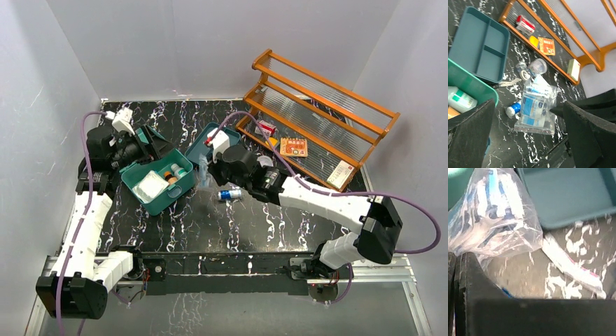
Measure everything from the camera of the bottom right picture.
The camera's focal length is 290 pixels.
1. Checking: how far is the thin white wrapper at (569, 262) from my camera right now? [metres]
That's 0.362 m.
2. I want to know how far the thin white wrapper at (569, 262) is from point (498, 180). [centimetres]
They're about 23.7 cm apart.
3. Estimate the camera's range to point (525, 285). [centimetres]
It's 35.0 cm away.
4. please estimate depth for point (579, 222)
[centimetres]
37.2 cm from the camera.
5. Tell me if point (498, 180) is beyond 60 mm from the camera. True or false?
True.
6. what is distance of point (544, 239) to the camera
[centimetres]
Close to 35.9 cm.
